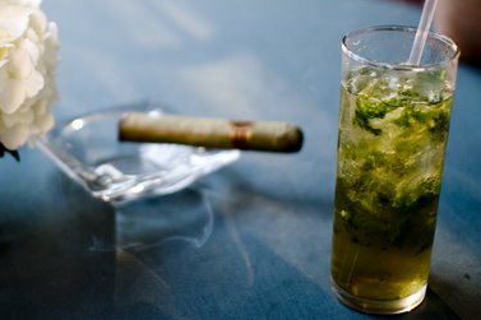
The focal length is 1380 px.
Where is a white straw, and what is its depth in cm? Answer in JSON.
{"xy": [426, 17], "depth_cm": 73.0}
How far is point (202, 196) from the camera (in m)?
0.869
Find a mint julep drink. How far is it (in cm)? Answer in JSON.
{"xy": [389, 167], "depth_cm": 72.2}
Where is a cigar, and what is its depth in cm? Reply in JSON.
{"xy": [211, 131], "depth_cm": 86.8}
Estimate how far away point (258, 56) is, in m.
1.066
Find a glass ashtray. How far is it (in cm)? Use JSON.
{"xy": [125, 160], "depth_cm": 92.0}
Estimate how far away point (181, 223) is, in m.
0.838
